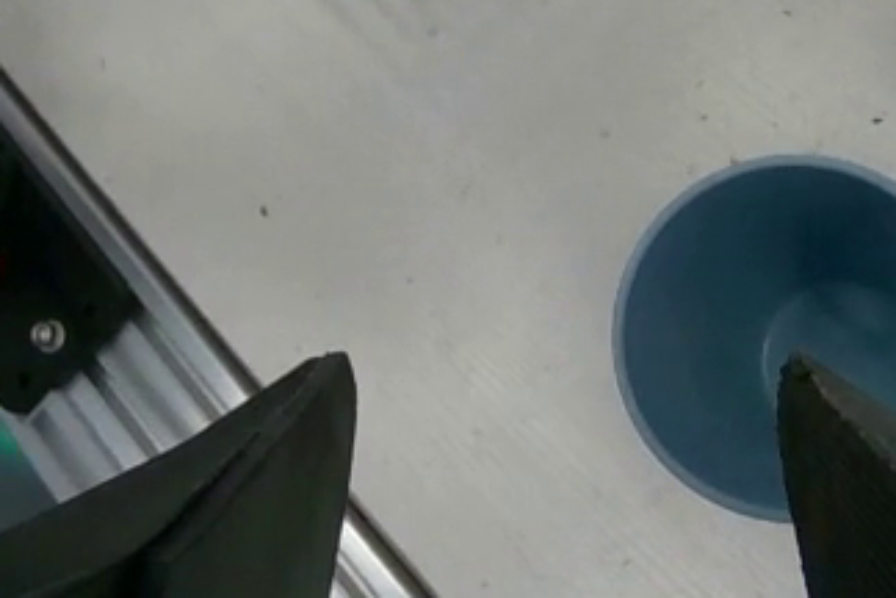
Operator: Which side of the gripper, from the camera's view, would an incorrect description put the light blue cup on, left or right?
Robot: Left.
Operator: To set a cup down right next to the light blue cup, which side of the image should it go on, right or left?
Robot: Right.
